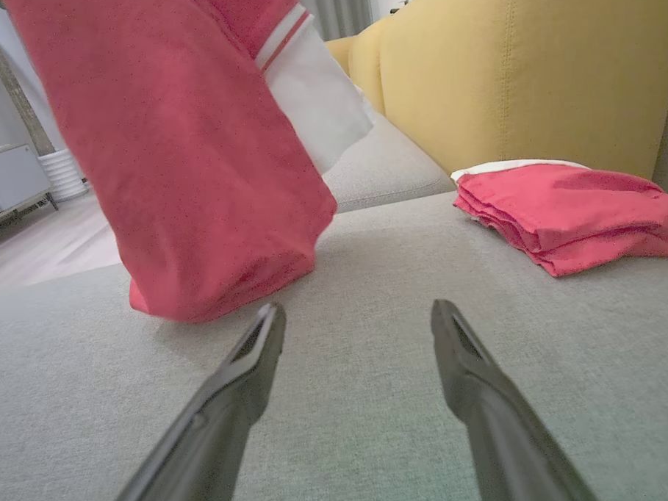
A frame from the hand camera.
In this image, the depth of the hanging garment located at (192, 152) is roughly 24.7 centimeters.
In this photo, of the point at (4, 480) and the point at (409, 252), the one closer to the camera is the point at (4, 480).
The depth of the point at (462, 490) is 14.9 centimeters.
The camera sees the point at (613, 240) at a depth of 25.5 centimeters.
The estimated distance from the hanging garment located at (192, 152) to the point at (406, 161) is 53.0 centimeters.
Depth comparison of the point at (213, 312) and the point at (429, 35): the farther is the point at (429, 35).
The depth of the point at (406, 161) is 71.2 centimeters.
